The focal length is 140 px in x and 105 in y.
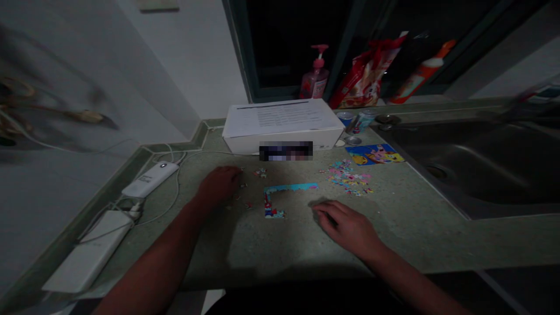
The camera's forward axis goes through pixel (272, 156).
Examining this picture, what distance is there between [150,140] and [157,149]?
0.218 feet

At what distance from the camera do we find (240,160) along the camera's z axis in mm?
469

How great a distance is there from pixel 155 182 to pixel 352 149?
0.645 m

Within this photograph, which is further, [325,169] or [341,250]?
[325,169]

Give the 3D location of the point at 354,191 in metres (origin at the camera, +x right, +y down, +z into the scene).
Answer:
(0.219, 0.123, 0.361)

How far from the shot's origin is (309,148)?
42.5 centimetres

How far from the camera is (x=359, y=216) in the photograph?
0.871 ft

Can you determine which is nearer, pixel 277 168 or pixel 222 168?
pixel 222 168

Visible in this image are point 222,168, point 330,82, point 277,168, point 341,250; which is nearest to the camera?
point 341,250

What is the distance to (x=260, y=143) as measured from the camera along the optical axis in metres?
0.423

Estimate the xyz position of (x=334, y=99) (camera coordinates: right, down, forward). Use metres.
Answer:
(0.271, -0.332, 0.599)

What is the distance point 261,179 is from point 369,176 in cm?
31.4

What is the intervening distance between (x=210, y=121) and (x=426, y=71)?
32.84 inches

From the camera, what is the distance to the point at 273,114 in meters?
0.437

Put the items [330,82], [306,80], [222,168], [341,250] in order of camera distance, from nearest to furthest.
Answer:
[341,250] → [222,168] → [306,80] → [330,82]

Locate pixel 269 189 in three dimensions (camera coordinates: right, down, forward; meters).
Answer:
(-0.009, 0.121, 0.379)

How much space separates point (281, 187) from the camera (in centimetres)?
38.2

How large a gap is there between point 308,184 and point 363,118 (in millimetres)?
347

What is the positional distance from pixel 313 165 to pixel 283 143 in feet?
0.444

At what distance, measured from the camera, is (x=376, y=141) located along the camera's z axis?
495 mm

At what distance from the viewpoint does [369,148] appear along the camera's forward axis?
0.468m

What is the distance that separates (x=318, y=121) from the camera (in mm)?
397
